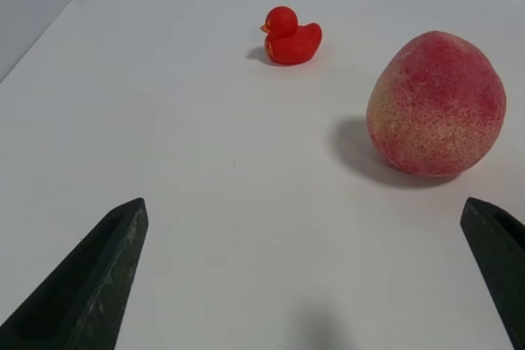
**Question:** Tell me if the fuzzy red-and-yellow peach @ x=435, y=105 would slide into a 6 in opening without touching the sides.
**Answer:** Yes.

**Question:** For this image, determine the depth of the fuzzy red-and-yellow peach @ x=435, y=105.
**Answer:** In this image, the depth of the fuzzy red-and-yellow peach @ x=435, y=105 is roughly 22.0 cm.

